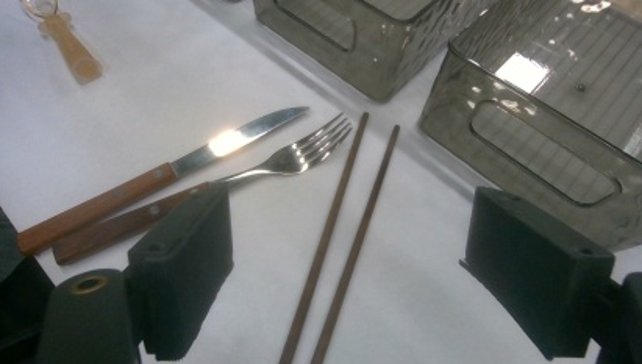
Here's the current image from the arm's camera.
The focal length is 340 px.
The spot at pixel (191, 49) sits 29.1 centimetres from the camera.
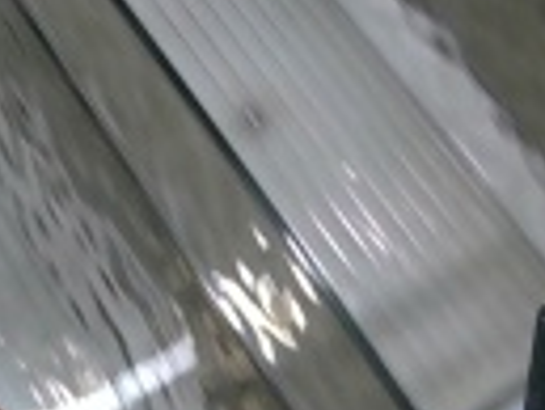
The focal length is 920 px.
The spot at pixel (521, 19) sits 33.4 centimetres from the camera.
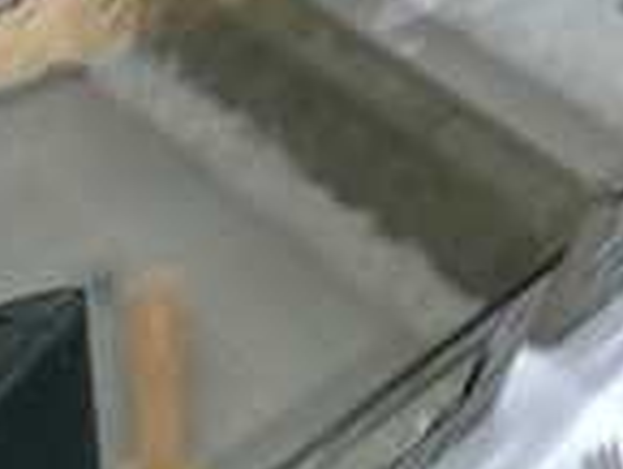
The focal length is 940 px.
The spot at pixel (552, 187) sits 30.0 centimetres from the camera.
